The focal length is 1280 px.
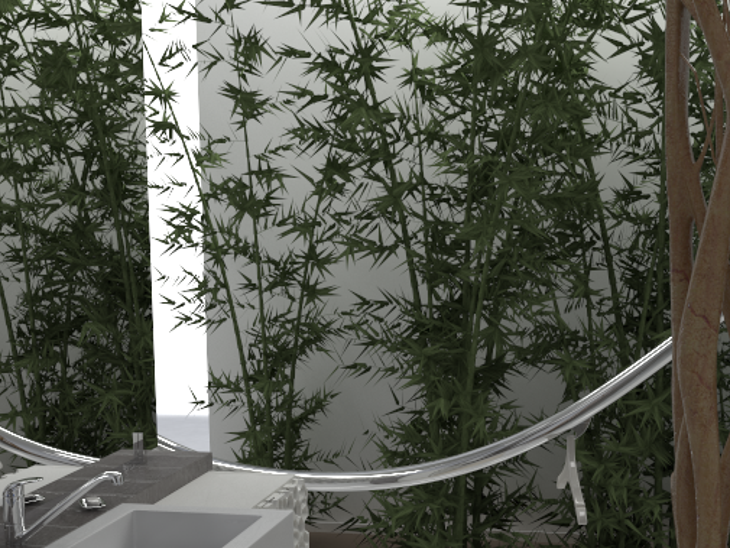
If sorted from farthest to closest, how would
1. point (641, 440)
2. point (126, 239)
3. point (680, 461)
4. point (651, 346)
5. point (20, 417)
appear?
point (651, 346) → point (641, 440) → point (126, 239) → point (20, 417) → point (680, 461)

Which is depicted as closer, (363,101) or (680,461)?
(680,461)

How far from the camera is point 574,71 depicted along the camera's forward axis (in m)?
5.37

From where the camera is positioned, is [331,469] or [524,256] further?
[331,469]

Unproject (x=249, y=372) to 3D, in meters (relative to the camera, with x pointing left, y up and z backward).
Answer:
(0.57, -0.49, -6.38)

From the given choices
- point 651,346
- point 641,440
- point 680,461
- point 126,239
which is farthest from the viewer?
point 651,346

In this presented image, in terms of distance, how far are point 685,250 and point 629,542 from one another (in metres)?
3.50

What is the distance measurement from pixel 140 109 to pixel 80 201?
0.40 meters

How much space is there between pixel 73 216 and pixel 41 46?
373mm

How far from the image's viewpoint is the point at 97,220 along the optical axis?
2968mm

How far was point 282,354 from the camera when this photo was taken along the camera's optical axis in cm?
578

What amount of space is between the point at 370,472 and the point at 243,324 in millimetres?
2691

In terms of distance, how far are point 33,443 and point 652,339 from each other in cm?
288

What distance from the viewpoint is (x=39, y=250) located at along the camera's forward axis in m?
2.71

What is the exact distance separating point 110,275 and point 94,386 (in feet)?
0.88

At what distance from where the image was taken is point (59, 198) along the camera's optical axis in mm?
2798

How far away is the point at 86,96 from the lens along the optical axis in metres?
2.92

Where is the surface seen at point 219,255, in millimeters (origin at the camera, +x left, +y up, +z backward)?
(665, 85, -5892)

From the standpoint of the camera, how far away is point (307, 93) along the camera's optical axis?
5531 millimetres

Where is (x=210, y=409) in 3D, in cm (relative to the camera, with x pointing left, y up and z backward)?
(77, -68, -645)

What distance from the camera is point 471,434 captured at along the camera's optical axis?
512 cm

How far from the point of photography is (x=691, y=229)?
2033mm

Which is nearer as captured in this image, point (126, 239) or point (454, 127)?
point (126, 239)
